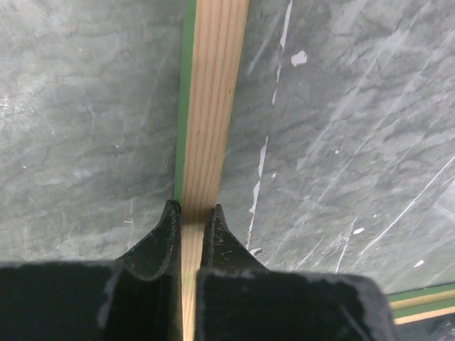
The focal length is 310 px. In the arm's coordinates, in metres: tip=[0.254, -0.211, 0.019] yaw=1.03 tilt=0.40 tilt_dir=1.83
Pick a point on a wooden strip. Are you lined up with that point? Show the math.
Wooden strip: pixel (220, 17)
Going straight down, the gripper lands at: (194, 194)
Error right in the picture: about 0.009 m
Error up in the picture: about 0.084 m
Picture right, in the arm's axes = (cos(yaw), sin(yaw)) = (cos(1.03), sin(1.03)) = (0.515, 0.857)
Picture up, in the arm's axes = (-sin(yaw), cos(yaw)) = (-0.857, 0.515)
Move = error right * picture right + error up * picture up = 0.009 * (0.515, 0.857) + 0.084 * (-0.857, 0.515) = (-0.067, 0.051) m
Goal = tip + move = (0.254, -0.211) + (-0.067, 0.051) = (0.187, -0.160) m
Distance to move = sqrt((-0.067)^2 + 0.051^2) = 0.084 m
Lined up (within 0.02 m)? 0.084 >= 0.02, so no
